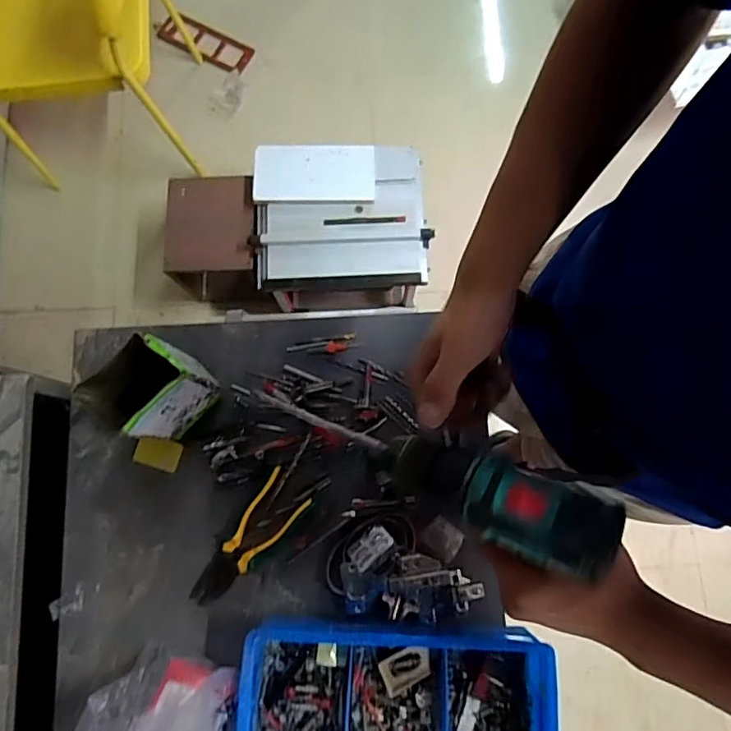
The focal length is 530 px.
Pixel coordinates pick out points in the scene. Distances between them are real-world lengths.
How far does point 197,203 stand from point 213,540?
88.7 cm

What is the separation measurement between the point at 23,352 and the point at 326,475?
123.4cm

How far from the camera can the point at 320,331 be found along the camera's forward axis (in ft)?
2.513

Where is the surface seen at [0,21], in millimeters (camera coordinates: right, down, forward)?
(-765, -720, 1106)

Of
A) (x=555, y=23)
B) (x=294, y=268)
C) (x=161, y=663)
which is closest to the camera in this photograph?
(x=161, y=663)

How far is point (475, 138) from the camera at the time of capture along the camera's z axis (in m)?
2.064

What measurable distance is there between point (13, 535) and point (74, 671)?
0.652 feet

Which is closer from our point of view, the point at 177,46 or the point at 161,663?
the point at 161,663

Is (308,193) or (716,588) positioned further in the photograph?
(716,588)

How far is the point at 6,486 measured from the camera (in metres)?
0.605

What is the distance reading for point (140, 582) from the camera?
67.4 centimetres

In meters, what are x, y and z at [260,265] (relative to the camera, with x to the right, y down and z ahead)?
(-0.246, -0.235, 1.241)

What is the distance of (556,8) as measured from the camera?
5.852 feet

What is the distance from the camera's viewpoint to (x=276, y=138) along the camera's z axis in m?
1.713

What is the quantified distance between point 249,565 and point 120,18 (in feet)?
3.442

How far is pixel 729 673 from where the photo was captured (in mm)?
345

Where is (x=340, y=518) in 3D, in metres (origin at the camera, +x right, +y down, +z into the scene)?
(-0.032, 0.197, 0.678)

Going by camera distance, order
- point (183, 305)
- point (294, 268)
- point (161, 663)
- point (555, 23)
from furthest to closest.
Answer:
point (555, 23)
point (183, 305)
point (294, 268)
point (161, 663)

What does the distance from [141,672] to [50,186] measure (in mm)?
1415

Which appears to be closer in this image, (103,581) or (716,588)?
(103,581)

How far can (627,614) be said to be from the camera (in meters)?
0.361

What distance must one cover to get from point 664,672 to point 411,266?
39.04 inches

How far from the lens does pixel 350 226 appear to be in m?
1.248
